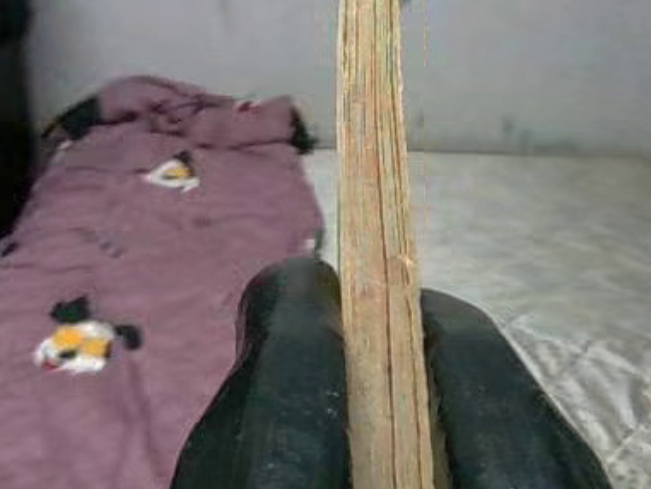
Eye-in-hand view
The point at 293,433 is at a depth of 6.0 centimeters.
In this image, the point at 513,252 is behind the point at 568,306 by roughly 14.0 centimeters.
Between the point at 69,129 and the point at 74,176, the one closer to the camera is the point at 74,176.
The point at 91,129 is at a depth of 129.3 centimeters.
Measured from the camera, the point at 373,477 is 6.8 centimeters away.
